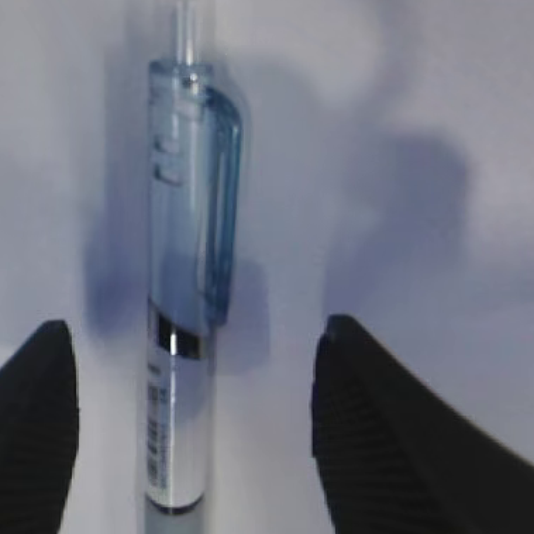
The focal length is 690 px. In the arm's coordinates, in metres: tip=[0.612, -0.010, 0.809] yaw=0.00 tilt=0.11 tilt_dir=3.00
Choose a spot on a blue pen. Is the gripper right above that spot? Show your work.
Blue pen: at (192, 120)
Spot straight below the gripper: (191, 332)
Gap right in the image ≈ 0.000 m
Gap up in the image ≈ 0.037 m
Image right, in the arm's axes = (cos(yaw), sin(yaw)) = (cos(0.00), sin(0.00)) = (1.000, 0.000)
Image up, in the arm's axes = (-sin(yaw), cos(yaw)) = (0.000, 1.000)
Move = gap right * image right + gap up * image up = 0.000 * (1.000, 0.000) + 0.037 * (0.000, 1.000) = (0.000, 0.037) m
New position = tip + move = (0.612, -0.010) + (0.000, 0.037) = (0.612, 0.027) m
Length of the move = sqrt(0.000^2 + 0.037^2) = 0.037 m
Lined up (within 0.02 m)? 0.037 >= 0.02, so no
